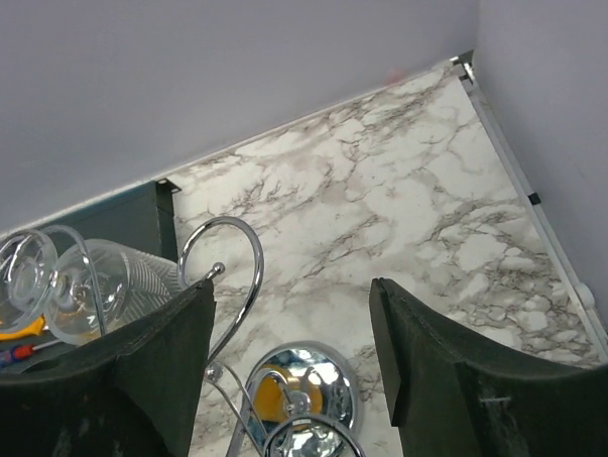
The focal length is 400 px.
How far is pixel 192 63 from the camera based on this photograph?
489 millimetres

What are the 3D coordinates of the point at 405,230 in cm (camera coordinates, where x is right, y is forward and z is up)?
(13.1, 50.7, -0.3)

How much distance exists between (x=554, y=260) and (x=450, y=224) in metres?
0.122

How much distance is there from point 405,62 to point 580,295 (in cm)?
37.8

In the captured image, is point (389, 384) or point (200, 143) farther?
point (200, 143)

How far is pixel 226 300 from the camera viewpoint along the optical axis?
21.54 inches

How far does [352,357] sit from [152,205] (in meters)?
0.355

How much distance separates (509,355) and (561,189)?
1.511ft

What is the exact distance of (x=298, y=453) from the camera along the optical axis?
448 mm

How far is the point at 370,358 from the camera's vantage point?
46.8 cm

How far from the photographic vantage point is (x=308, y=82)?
559 millimetres

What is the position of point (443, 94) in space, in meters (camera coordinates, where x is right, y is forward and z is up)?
(0.196, 0.555, 0.189)

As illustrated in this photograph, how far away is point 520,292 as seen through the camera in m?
0.445

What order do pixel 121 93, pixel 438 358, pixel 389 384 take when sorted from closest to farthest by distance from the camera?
pixel 438 358 < pixel 389 384 < pixel 121 93

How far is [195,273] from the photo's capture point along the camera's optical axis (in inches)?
22.65

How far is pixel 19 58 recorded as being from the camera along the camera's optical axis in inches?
17.11

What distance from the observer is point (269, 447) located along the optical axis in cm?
46.0

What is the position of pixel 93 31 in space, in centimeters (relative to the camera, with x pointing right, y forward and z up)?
(-22.6, 42.6, 21.1)

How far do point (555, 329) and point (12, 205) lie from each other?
805 millimetres

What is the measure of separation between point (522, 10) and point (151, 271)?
446 millimetres

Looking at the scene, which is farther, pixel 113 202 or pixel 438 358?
pixel 113 202

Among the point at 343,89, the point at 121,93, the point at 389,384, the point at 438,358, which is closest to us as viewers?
the point at 438,358

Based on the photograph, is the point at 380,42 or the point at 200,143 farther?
the point at 200,143
